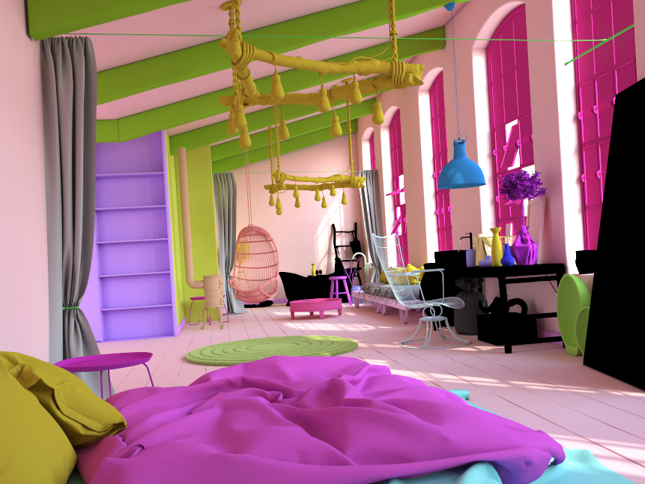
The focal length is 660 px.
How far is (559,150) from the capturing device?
21.0 feet

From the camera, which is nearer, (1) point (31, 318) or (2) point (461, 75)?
(1) point (31, 318)

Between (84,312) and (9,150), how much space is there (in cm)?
558

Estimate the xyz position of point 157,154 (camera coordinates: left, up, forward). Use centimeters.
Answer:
(238, 126, 972)

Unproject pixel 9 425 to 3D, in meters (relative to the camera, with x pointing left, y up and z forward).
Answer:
(0.96, -0.56, 2.03)

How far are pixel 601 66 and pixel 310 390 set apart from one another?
4.64m

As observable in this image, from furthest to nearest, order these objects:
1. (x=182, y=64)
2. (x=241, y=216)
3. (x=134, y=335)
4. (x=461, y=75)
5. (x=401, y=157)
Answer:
1. (x=241, y=216)
2. (x=401, y=157)
3. (x=134, y=335)
4. (x=461, y=75)
5. (x=182, y=64)

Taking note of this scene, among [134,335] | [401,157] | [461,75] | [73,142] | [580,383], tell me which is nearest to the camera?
[580,383]

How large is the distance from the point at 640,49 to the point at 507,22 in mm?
2952

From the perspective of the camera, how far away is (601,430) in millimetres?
3495

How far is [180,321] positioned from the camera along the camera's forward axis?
10.6 metres

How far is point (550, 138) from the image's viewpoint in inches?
257

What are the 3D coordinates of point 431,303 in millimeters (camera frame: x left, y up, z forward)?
(-1198, -682, 7285)

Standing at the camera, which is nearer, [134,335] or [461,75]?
[461,75]

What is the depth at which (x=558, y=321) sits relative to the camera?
6.08 meters

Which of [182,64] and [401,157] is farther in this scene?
[401,157]

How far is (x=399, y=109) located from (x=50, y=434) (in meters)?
11.0

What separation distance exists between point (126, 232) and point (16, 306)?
574 centimetres

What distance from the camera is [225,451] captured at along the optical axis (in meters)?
2.28

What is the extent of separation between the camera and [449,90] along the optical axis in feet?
30.5

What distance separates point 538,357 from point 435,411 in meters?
3.69

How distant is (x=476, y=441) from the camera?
2381mm

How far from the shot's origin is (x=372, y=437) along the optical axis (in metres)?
2.30
